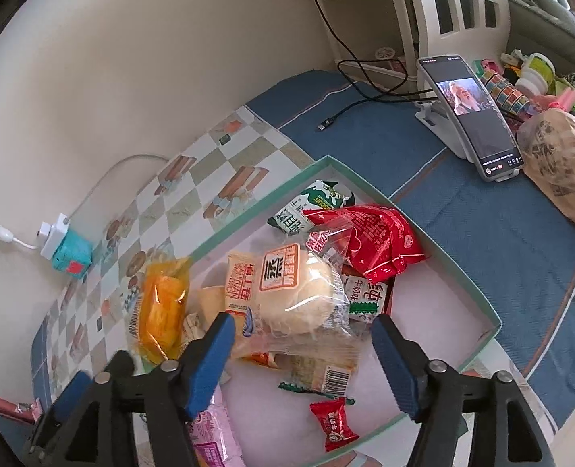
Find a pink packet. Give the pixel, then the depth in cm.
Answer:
(212,438), 13.9 cm

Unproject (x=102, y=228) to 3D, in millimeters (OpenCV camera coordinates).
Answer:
(-436, -19, 466)

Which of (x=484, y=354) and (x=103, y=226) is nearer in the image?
(x=484, y=354)

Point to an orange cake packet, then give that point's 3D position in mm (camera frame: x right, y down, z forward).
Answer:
(162, 317), at (-117, 75, 198)

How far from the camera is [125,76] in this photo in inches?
12.24

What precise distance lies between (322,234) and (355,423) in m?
0.148

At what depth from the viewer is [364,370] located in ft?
0.534

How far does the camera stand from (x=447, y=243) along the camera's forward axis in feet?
0.625

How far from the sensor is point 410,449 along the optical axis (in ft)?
0.373

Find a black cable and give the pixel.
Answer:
(365, 92)

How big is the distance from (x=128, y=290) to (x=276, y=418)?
0.291 m

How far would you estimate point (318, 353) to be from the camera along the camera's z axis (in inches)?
6.18

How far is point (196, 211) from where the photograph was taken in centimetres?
33.7

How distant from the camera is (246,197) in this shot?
1.024ft

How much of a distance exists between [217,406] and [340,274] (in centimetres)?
14.9

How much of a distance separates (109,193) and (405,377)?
0.581 m

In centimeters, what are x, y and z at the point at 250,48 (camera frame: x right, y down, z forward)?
(-8.1, -37.9, 39.6)

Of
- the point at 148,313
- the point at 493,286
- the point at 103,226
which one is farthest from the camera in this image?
the point at 103,226

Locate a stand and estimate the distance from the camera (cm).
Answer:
(445, 127), 24.8 cm

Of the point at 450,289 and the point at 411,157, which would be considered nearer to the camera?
the point at 450,289

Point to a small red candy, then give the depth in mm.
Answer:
(333, 422), 137 mm

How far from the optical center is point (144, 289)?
0.206 meters

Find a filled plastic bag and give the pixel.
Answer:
(571, 168)
